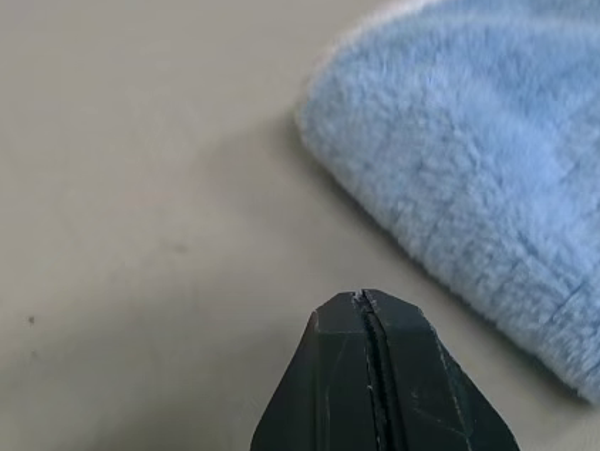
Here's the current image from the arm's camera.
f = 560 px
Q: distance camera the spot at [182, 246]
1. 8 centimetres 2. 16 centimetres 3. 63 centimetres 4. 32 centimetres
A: 2
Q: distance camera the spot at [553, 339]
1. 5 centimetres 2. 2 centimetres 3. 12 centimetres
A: 3
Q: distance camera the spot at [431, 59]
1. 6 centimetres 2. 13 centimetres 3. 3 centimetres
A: 2
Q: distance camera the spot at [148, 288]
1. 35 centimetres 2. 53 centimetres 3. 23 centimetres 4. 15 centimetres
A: 4
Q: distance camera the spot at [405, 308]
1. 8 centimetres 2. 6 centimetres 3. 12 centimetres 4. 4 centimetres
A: 1
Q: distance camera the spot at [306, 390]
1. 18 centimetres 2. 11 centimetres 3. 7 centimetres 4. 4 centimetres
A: 3
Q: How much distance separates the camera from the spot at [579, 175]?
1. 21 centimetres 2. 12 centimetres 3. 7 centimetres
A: 2
